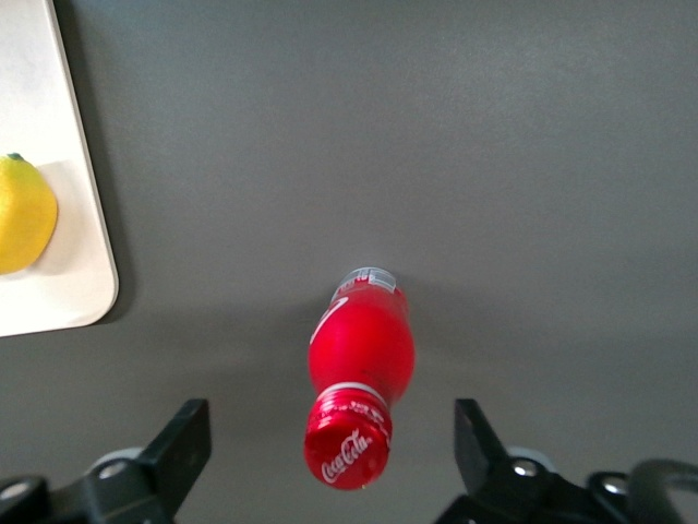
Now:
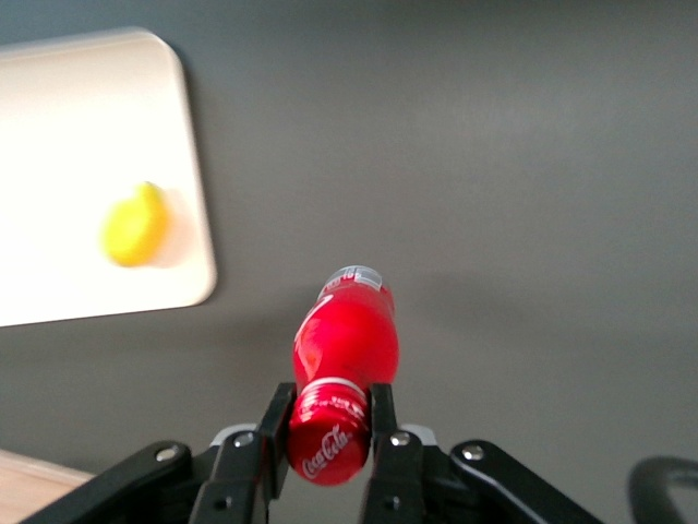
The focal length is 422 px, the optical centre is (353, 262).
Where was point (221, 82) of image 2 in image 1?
[113, 9]
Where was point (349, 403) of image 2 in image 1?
moved
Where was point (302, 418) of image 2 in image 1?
moved
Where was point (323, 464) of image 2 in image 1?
moved
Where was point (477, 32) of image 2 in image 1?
out of view
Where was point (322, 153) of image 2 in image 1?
[257, 109]
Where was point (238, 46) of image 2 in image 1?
out of view
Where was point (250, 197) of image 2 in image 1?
[159, 173]
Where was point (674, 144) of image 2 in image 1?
out of view
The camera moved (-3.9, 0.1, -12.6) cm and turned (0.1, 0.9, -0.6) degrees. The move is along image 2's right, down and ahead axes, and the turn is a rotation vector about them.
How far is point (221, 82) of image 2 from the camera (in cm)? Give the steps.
Match in image 1: (113, 9)
Lens distortion: small
Without the rotation = (113, 9) rotated by (-0.1, -0.9, 0.6) degrees = (107, 5)
Disparity in x = 107 − 221 = -114 px
Pixels from centre = 107 − 353 = -246 px
Depth = (focal length × move right − pixels from centre × move ahead) / disparity = (422 × (-3.9) − (-246) × (-12.6)) / (-114) = (-1645.8 − 3099.6) / (-114) = -4745.4 / (-114) = 41.6 cm
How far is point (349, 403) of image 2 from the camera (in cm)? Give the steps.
Match in image 1: it moved, so can't triangulate
Estimated depth ≈ 12.7 cm
